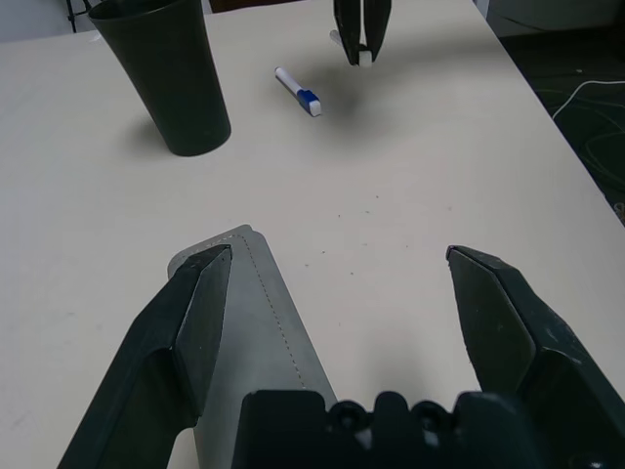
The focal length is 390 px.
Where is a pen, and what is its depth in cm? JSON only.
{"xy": [295, 90], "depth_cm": 38.7}
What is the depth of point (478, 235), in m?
0.227
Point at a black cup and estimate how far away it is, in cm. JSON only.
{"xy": [167, 79], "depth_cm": 28.3}
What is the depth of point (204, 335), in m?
0.098
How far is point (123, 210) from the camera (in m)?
0.301
